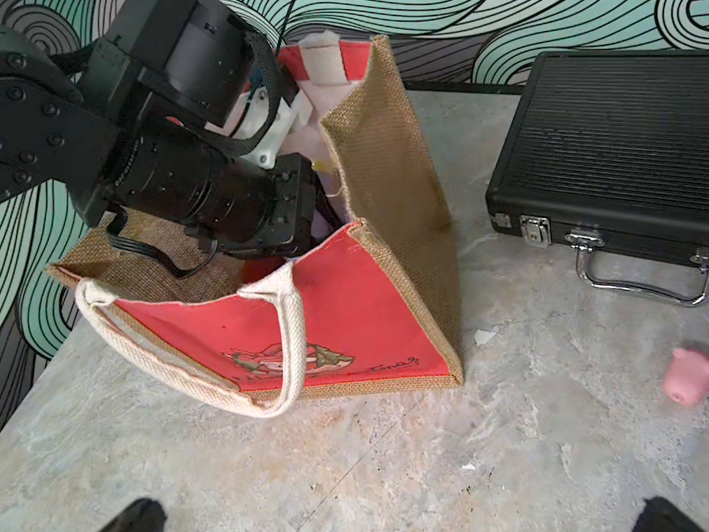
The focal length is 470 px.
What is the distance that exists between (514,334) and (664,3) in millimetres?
358

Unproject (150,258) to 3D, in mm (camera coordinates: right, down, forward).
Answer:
(-167, -6, 404)

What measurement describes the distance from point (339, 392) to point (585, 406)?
228 millimetres

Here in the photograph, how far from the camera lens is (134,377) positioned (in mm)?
599

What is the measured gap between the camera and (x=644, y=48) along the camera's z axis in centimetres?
51.0

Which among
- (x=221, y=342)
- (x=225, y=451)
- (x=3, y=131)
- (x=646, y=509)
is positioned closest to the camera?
(x=646, y=509)

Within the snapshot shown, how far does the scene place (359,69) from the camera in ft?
1.209

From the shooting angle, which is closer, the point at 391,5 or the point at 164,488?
the point at 164,488

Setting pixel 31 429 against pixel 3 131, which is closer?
pixel 3 131

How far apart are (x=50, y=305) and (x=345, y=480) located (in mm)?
517

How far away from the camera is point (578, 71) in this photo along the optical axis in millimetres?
499

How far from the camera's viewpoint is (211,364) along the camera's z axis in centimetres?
37.5

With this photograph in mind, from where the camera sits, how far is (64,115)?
24.0 centimetres

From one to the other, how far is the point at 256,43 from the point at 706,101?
414 millimetres

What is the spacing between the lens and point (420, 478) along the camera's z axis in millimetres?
415

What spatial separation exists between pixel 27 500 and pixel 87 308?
374mm

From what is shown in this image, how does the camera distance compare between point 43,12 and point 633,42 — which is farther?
point 43,12

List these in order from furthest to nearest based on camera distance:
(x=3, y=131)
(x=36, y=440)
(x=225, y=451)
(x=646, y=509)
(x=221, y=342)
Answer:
(x=36, y=440) → (x=225, y=451) → (x=221, y=342) → (x=3, y=131) → (x=646, y=509)

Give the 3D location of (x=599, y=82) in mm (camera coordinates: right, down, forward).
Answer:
(261, -182, 481)

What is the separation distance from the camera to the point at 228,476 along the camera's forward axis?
1.594 feet

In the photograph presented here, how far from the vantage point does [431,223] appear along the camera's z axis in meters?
0.476

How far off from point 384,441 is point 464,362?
0.102 metres

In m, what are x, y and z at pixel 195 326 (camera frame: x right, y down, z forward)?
(-0.104, 0.037, 0.324)
